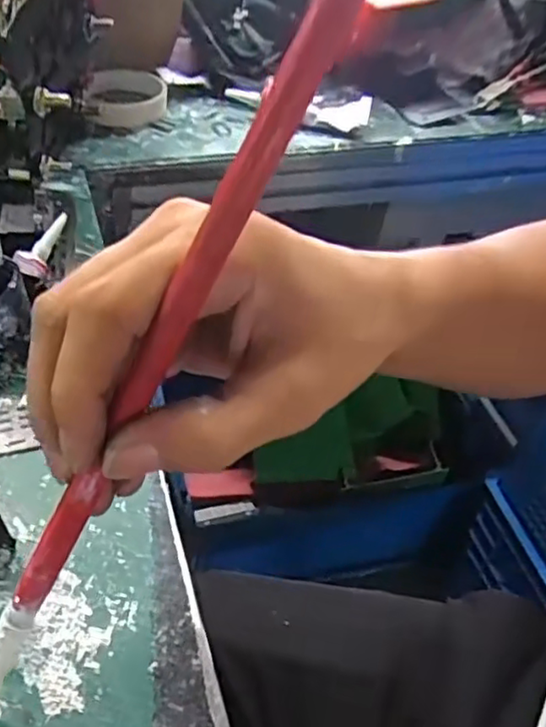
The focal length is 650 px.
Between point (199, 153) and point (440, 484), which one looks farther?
point (440, 484)

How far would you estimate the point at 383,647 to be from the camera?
46.4 centimetres

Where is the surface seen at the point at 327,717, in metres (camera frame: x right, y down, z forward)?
(0.038, 0.249, 0.428)

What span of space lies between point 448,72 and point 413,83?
4.3 cm

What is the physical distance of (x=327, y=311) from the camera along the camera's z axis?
0.646 ft

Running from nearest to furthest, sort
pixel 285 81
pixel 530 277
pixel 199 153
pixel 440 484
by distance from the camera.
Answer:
1. pixel 285 81
2. pixel 530 277
3. pixel 199 153
4. pixel 440 484

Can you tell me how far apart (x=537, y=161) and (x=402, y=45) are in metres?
0.173

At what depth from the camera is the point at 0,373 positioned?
38.1 centimetres

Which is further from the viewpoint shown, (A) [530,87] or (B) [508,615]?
(A) [530,87]

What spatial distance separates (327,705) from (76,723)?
245 millimetres

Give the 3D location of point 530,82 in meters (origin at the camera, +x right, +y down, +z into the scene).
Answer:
(0.236, -0.255, 0.732)

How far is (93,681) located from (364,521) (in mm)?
823

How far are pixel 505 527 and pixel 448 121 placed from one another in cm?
52.8

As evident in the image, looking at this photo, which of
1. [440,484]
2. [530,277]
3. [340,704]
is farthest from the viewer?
[440,484]

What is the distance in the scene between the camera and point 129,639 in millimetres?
272

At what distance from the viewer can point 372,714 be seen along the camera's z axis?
42.8cm

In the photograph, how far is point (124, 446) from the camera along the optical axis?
17.2cm

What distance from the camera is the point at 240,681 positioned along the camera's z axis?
0.438 meters

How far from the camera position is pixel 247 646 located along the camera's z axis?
45.2 centimetres

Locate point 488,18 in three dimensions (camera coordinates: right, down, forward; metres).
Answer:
(0.196, -0.318, 0.740)

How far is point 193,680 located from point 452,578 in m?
1.011

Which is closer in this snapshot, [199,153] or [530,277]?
[530,277]

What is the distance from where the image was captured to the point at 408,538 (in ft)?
3.649
